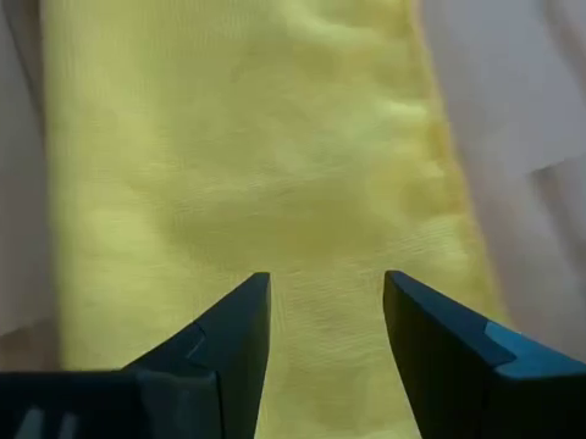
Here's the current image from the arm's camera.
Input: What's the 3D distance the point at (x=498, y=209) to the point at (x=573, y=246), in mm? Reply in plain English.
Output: Straight-line distance, the point at (x=498, y=209) to the point at (x=573, y=246): 35 mm.
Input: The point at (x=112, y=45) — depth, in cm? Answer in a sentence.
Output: The camera is separated from the point at (x=112, y=45) by 16.2 cm.
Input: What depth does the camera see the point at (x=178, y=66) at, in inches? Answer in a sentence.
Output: The range from the camera to the point at (x=178, y=66) is 6.4 in.
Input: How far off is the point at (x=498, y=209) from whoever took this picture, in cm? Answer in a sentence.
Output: The point at (x=498, y=209) appears at a camera distance of 16.3 cm.
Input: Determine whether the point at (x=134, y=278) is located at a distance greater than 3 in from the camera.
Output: Yep
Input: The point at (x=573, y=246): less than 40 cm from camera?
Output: Yep
